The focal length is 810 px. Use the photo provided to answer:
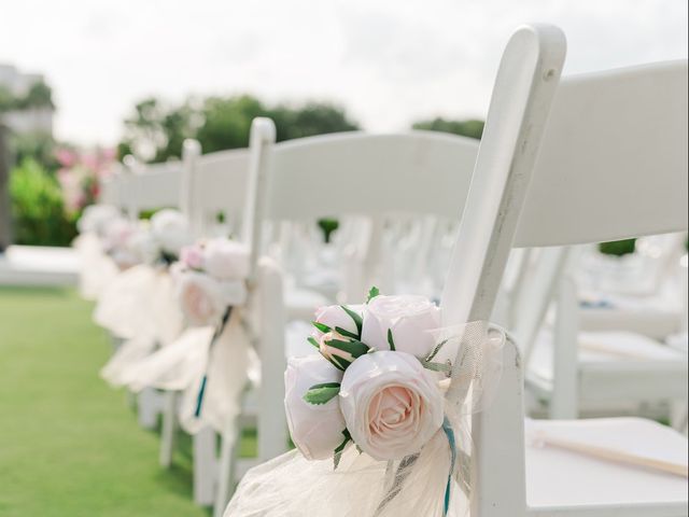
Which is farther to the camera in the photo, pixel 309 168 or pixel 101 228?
pixel 101 228

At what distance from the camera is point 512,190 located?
561 mm

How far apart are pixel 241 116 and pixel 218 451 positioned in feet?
76.4

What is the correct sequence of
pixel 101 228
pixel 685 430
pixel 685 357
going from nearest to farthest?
1. pixel 685 430
2. pixel 685 357
3. pixel 101 228

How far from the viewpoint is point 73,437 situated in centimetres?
244

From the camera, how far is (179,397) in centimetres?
224

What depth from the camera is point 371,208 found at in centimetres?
142

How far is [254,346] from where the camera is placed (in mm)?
1465

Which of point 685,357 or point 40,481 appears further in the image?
point 40,481

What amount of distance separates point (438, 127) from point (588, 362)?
1996cm

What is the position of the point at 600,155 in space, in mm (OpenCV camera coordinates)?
(204, -82, 646)

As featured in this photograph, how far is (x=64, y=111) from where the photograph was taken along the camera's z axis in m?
17.0

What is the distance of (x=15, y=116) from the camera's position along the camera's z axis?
25266mm

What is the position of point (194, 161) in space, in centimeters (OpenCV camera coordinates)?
(-39, -25, 207)

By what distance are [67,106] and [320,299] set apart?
1528 cm

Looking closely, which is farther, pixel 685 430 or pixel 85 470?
pixel 85 470

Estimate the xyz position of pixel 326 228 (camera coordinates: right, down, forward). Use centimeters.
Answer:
(-22, -37, 1014)

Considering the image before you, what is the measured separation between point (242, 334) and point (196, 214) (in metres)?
0.74

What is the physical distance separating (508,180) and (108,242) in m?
2.72

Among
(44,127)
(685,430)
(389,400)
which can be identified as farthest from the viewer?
(44,127)

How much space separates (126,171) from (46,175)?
6854mm

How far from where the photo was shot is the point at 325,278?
3.07 m

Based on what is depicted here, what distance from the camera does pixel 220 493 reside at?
1610mm
